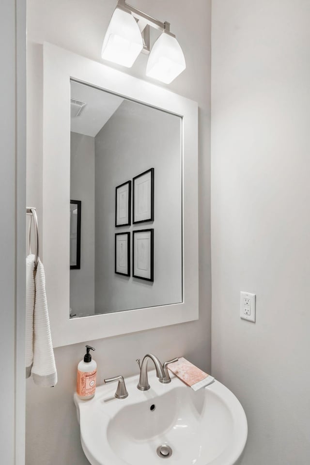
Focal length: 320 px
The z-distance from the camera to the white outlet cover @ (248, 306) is 127 centimeters.
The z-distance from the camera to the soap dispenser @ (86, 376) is 103 centimeters.
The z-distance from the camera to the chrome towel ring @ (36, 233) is 83 centimeters.
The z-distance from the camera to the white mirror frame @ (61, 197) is 106 centimeters.
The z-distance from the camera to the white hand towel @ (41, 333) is 82 centimeters.
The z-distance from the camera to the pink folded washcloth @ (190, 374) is 122 centimeters.
